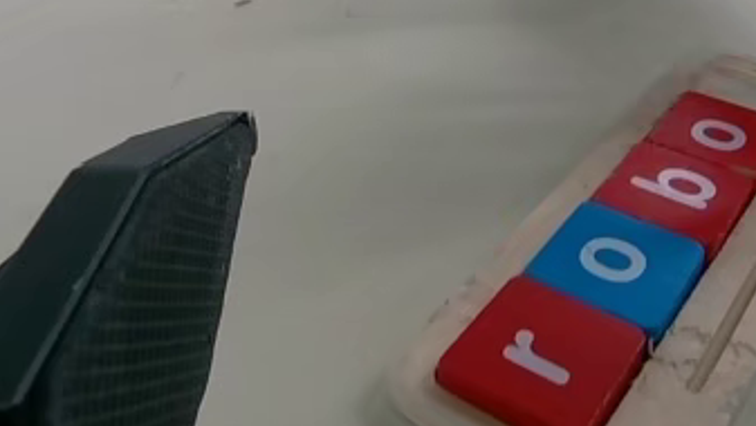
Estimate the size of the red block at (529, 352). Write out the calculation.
Physical size ≈ 3.4 cm
Edges: (472, 321), (617, 401)
Size in pixels = √((617 − 472)² + (401 − 321)²) = 166 px
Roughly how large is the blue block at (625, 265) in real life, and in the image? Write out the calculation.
Physical size ≈ 3.4 cm
Edges: (558, 231), (688, 297)
Size in pixels = √((688 − 558)² + (297 − 231)²) = 146 px
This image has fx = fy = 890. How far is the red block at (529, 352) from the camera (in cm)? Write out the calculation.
Distance = focal length × physical size ÷ size in pixels = 890 × 3.4 ÷ 166 = 18.2 cm
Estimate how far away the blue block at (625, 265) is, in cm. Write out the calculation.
Distance = focal length × physical size ÷ size in pixels = 890 × 3.4 ÷ 146 = 20.7 cm
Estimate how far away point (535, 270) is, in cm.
20.4
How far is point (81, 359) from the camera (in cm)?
6.2
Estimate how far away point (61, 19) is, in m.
0.322
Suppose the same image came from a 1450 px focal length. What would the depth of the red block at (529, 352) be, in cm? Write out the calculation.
Distance = focal length × physical size ÷ size in pixels = 1450 × 3.4 ÷ 166 = 29.7 cm
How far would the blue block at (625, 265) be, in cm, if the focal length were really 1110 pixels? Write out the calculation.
Distance = focal length × physical size ÷ size in pixels = 1110 × 3.4 ÷ 146 = 25.8 cm
